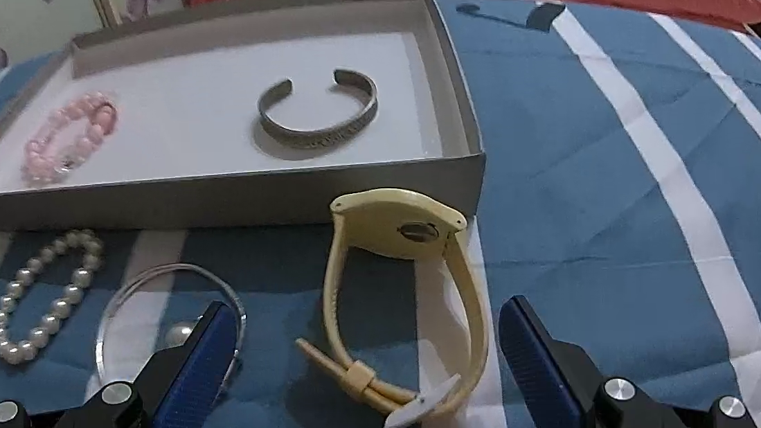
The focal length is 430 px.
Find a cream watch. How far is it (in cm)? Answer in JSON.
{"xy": [394, 223], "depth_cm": 14.7}
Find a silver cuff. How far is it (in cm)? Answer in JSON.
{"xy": [340, 132], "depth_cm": 21.9}
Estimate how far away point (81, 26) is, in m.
1.182
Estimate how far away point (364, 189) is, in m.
0.166
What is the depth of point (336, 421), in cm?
12.7
